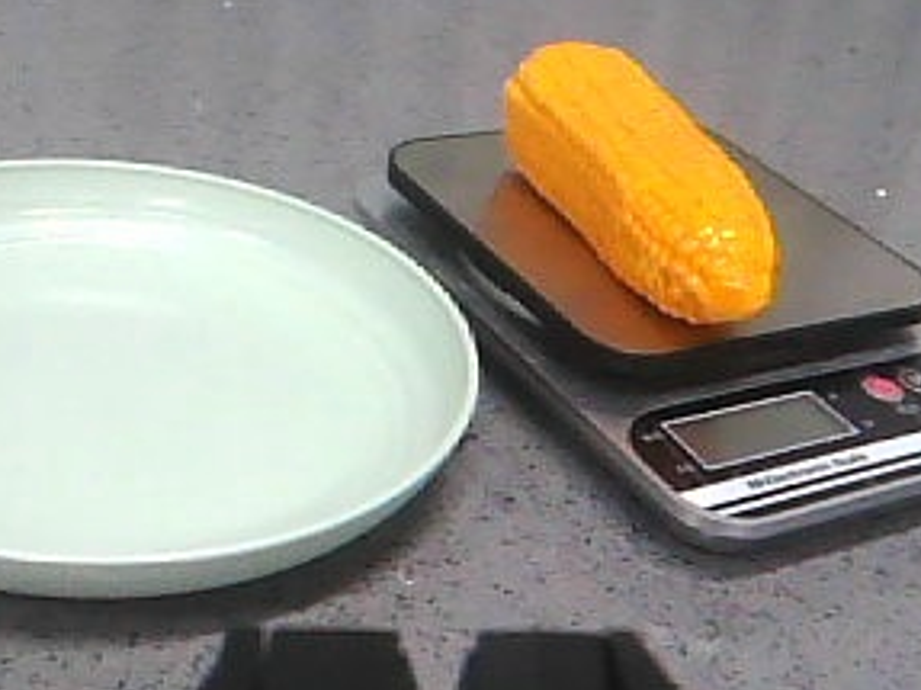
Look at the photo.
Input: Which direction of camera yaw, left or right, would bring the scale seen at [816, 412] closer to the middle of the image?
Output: Right.
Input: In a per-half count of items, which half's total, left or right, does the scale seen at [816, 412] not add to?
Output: Left.
